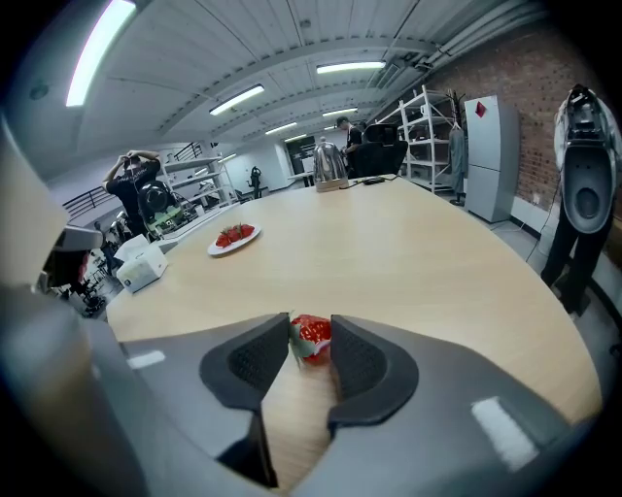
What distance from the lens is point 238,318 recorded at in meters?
0.15

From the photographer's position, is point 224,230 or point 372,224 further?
point 224,230

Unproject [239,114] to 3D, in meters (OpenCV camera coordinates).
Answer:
(-1.984, -3.563, 3.014)

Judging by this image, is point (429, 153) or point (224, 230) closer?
point (224, 230)

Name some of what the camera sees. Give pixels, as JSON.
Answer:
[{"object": "red strawberry", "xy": [314, 336]}]

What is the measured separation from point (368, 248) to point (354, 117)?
7.00m

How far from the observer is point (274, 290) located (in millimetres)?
180

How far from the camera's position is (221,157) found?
3362 mm

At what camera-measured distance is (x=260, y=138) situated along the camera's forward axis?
479.4 cm

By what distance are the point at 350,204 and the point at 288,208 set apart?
0.760 ft

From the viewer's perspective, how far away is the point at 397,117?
2.90 meters

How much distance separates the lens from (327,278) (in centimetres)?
17.9

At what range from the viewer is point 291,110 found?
144.61 inches

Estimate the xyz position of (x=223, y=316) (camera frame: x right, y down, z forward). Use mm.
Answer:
(-110, 92, 156)

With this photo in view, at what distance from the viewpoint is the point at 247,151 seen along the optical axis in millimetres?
5011

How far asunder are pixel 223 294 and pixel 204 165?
4.89 meters

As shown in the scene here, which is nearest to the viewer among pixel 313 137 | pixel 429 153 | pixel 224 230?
pixel 224 230
